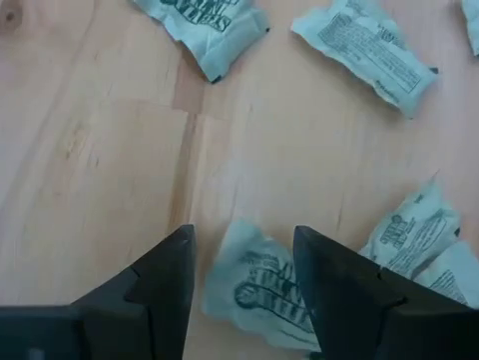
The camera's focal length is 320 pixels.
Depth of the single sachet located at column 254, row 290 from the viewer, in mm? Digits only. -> 107
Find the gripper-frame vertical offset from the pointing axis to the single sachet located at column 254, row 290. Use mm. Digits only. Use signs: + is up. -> -14
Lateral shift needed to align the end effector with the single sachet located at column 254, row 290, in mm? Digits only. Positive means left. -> -3
